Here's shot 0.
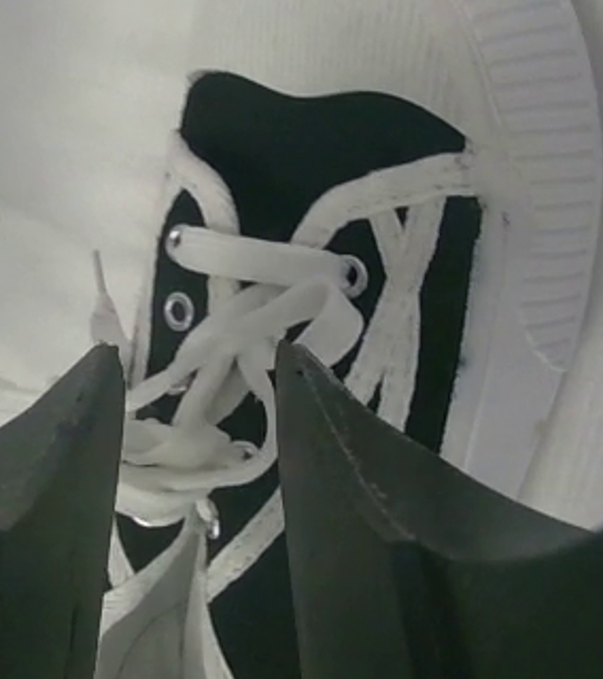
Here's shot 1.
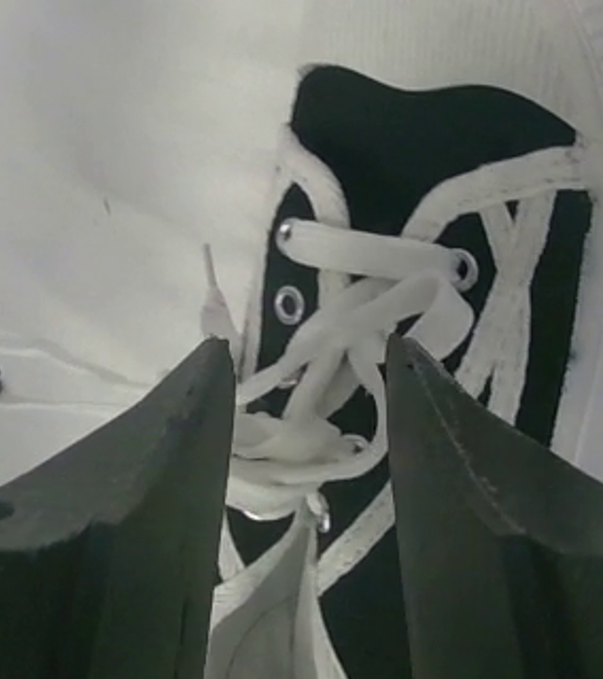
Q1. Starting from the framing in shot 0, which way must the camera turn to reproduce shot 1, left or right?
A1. left

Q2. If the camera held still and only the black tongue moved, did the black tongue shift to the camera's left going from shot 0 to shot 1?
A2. no

